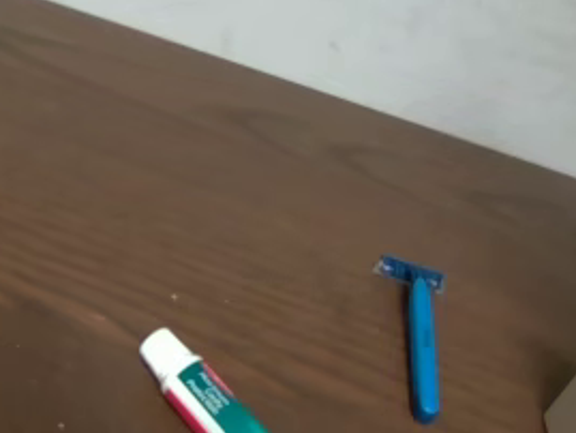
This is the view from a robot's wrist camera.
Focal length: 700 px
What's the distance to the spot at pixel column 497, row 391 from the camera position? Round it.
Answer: approx. 38 cm
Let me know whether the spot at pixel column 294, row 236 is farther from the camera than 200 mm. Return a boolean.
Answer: true
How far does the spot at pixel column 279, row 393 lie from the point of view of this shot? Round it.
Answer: approx. 32 cm
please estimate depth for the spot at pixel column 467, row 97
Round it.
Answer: approx. 61 cm
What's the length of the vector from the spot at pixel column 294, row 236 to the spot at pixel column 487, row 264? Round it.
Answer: approx. 14 cm
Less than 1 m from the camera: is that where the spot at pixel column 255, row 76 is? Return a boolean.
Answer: true
